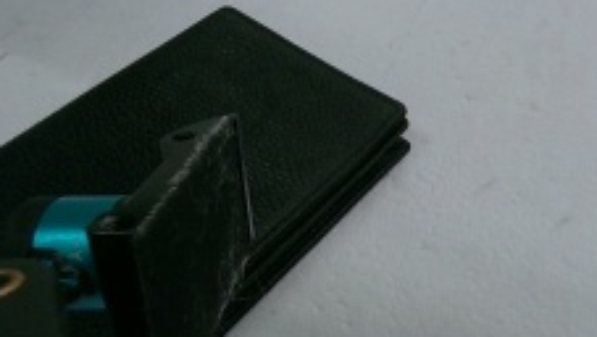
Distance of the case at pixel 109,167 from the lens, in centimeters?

about 18.1 centimeters

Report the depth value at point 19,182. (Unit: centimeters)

about 18.0 centimeters

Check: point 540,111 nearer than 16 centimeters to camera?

no

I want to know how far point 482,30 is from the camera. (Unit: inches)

about 9.2 inches

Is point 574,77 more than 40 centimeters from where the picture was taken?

no

